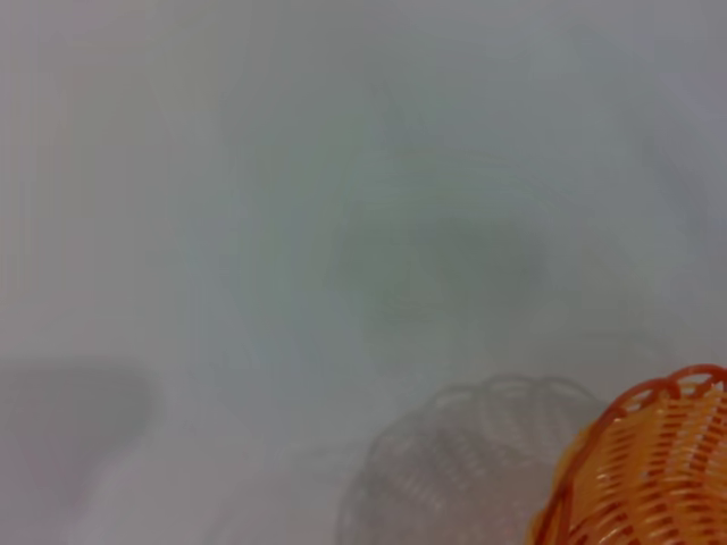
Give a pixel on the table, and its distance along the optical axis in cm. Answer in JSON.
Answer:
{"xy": [285, 227], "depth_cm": 29.3}

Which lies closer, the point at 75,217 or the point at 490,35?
the point at 75,217

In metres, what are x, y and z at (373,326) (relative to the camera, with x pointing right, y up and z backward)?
(0.007, -0.021, -0.289)

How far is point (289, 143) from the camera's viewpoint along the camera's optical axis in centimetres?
31.3

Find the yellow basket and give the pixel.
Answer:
(660, 478)

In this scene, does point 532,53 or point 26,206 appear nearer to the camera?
point 26,206

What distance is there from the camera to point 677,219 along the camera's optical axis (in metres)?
0.402

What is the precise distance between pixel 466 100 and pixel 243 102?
12.6 centimetres

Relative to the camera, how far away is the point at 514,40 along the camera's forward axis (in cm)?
41.2

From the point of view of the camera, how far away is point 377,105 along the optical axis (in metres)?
0.345

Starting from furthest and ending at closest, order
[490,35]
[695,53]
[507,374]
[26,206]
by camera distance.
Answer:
[695,53]
[490,35]
[507,374]
[26,206]

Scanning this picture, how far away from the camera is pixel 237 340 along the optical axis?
26.3 cm

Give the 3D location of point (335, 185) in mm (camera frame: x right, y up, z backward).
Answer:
(-9, 41, -313)

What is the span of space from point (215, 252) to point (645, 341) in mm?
220

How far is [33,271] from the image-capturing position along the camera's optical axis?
24.5cm

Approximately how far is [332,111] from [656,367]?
20.3cm

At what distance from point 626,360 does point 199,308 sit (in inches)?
8.21

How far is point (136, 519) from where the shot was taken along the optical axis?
0.224m

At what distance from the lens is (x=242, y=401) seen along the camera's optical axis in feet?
0.831
